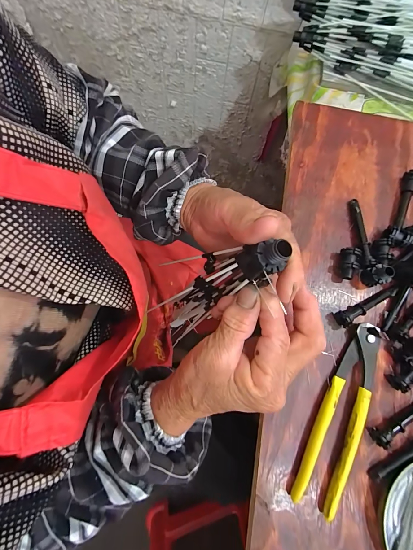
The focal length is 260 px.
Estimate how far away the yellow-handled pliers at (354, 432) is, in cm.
29.3
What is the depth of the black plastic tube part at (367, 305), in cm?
31.9
